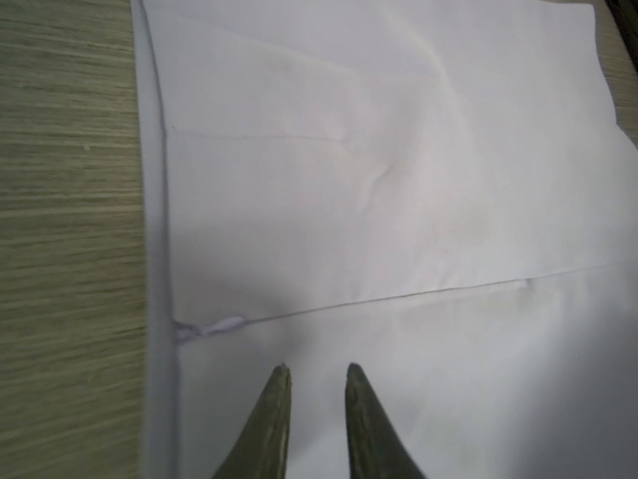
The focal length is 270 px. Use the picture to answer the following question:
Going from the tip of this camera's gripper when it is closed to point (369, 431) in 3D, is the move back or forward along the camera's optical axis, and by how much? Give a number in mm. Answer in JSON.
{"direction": "back", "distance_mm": 29}

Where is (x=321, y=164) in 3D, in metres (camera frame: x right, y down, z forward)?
(0.001, -0.037, 0.141)

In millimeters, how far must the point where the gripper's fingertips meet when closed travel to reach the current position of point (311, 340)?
31

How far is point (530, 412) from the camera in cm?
15.4

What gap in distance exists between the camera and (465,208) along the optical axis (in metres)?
0.168

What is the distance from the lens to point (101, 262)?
0.350ft

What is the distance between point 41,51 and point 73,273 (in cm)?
9.2

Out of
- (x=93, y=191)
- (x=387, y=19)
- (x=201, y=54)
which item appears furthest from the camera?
(x=387, y=19)

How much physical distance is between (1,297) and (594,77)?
47.0cm

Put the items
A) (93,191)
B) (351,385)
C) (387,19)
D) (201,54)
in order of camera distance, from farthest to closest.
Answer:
(387,19)
(201,54)
(93,191)
(351,385)

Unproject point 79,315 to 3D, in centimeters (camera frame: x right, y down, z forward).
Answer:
(-9.1, 2.7, 10.2)

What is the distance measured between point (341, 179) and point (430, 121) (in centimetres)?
7.9

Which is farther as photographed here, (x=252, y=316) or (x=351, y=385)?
(x=252, y=316)

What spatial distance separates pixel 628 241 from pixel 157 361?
34.9cm

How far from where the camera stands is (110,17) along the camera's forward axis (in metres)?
0.123

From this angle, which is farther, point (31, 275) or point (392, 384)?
point (392, 384)

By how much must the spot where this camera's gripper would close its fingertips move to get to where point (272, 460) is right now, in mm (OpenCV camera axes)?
(-9, 2, -31)

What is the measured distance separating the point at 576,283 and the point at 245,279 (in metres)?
0.225

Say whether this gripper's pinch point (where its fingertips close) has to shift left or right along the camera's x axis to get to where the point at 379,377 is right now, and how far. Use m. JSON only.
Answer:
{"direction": "right", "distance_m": 0.031}

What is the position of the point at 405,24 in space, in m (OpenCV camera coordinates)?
(0.060, -0.141, 0.184)

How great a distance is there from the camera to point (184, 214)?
119 mm

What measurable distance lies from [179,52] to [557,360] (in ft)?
0.886

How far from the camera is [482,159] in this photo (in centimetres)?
18.3

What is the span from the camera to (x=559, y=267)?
18.8 cm

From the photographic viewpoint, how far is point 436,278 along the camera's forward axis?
0.150 m

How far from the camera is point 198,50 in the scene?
0.434 ft
